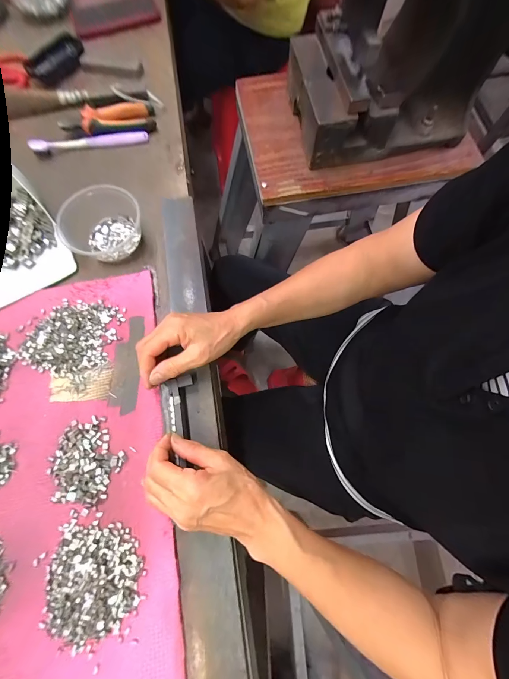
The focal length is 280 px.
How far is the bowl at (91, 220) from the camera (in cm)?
38.8
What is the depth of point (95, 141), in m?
0.46
